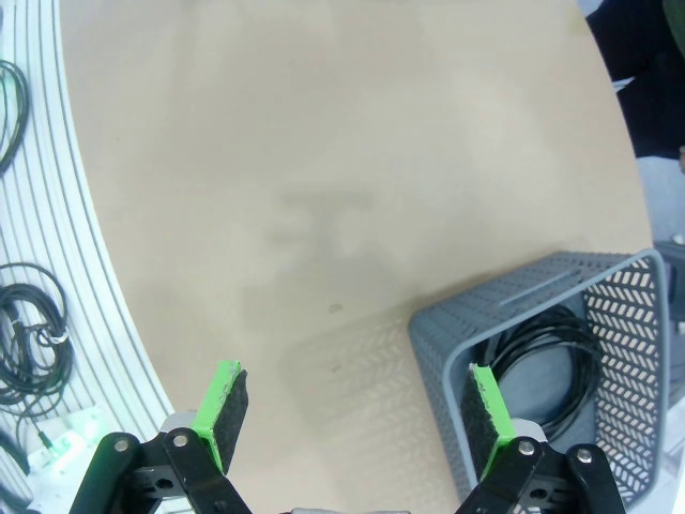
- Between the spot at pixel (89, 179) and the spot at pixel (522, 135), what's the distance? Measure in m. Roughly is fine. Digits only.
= 0.43
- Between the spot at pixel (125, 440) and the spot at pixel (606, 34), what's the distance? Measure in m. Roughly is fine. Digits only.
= 0.87
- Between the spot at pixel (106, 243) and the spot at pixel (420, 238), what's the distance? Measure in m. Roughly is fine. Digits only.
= 0.30
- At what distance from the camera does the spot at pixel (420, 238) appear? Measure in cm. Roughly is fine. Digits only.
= 35
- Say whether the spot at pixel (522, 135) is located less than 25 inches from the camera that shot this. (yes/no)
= Yes.
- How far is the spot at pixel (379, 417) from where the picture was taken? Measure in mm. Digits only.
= 367
